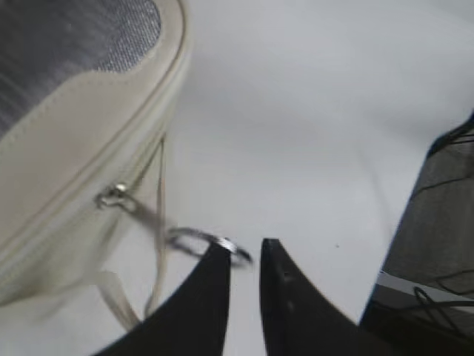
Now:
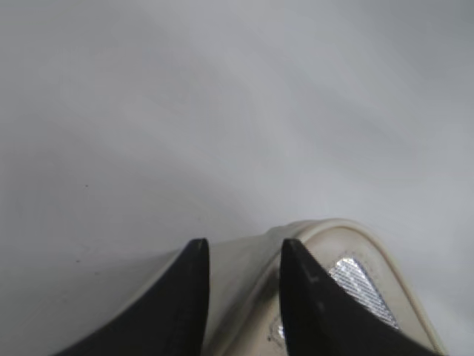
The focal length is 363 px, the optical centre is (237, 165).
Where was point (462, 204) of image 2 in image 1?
[402, 28]
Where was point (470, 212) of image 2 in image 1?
[414, 37]
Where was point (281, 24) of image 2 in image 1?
out of view
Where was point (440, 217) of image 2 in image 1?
[369, 38]
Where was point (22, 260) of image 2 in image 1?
out of view
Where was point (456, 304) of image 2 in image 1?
[386, 118]
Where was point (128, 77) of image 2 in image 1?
out of view
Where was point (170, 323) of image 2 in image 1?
on the gripper
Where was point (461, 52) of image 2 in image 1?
out of view
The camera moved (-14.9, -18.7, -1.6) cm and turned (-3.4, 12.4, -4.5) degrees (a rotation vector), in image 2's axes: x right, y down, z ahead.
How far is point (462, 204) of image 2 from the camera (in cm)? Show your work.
Match in image 1: (402, 28)
Lens distortion: small
Corrected for the turn = (402, 28) rotated by (3.4, -12.4, 4.5) degrees = (327, 24)
Shift in y = 24 − 204 = -180 px
Pixels from centre = 24 − 165 = -141 px
Depth = (focal length × move down − pixels from centre × move ahead) ÷ shift = (363 × (-18.7) − (-141) × (-1.6)) ÷ (-180) = (-6788.1 − 225.6) ÷ (-180) = -7013.7 ÷ (-180) = 39.0 cm
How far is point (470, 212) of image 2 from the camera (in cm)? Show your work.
Match in image 1: (414, 37)
Lens distortion: small
Corrected for the turn = (414, 37) rotated by (3.4, -12.4, 4.5) degrees = (337, 34)
Shift in y = 34 − 212 = -178 px
Pixels from centre = 34 − 165 = -131 px
Depth = (focal length × move down − pixels from centre × move ahead) ÷ shift = (363 × (-18.7) − (-131) × (-1.6)) ÷ (-178) = (-6788.1 − 209.6) ÷ (-178) = -6997.7 ÷ (-178) = 39.3 cm
